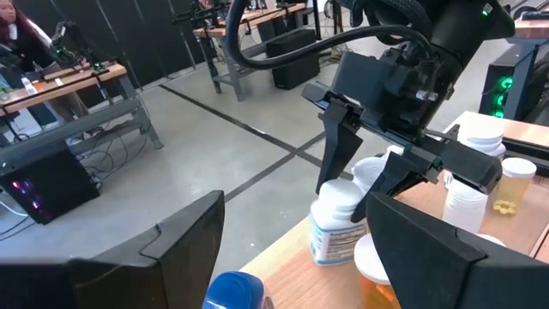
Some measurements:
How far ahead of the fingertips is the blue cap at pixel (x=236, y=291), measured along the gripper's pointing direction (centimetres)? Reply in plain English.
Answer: About 5.5 cm along the axis.
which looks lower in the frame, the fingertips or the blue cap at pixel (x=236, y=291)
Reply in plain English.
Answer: The blue cap at pixel (x=236, y=291) is lower in the frame.
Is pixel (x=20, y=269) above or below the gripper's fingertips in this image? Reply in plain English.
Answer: In the image, pixel (x=20, y=269) is below the gripper's fingertips.
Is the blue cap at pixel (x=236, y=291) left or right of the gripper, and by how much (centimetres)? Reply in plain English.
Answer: My estimate is 3.9 cm to the left.
